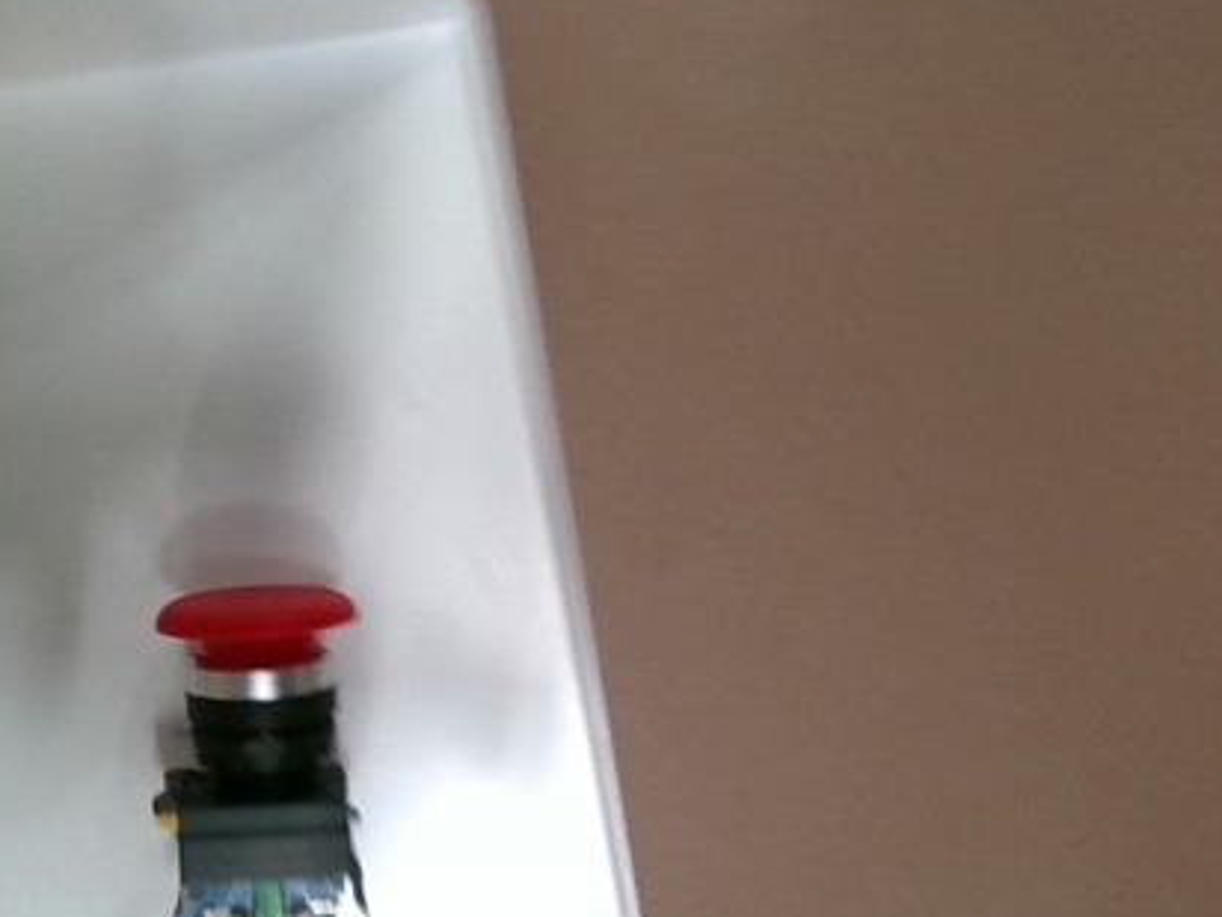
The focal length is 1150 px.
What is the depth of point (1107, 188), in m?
0.41
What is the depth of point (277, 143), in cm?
24.1
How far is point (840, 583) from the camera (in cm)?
40.7
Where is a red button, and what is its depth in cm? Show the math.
Position in the image: (244, 627)
Endpoints: (158, 627), (330, 627)
Size in the image = 330 - 158 = 172 px
Physical size ~ 3.4 cm
Depth = focal length * physical size / size in the image = 1150 * 3.4 / 172 = 22.7 cm
